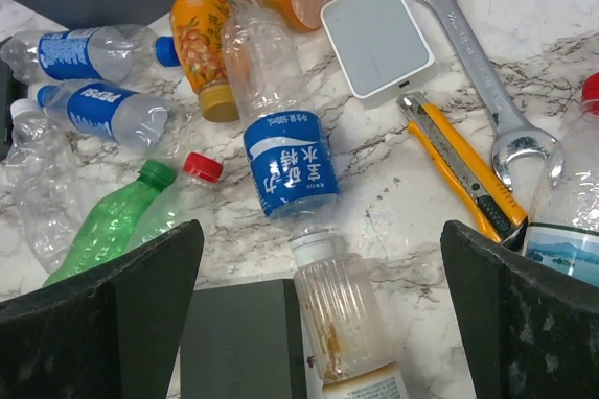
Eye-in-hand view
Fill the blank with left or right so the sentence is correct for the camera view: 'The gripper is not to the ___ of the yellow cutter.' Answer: right
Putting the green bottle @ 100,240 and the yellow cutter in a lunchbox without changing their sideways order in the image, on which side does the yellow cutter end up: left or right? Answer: right
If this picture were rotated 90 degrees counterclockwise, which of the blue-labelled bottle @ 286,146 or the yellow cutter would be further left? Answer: the blue-labelled bottle
